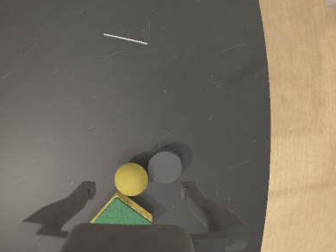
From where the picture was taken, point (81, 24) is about 303 mm away.
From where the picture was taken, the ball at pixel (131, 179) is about 290 mm away.
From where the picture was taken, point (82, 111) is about 319 mm away.
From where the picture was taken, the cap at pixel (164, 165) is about 315 mm away.
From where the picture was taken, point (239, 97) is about 329 mm away.
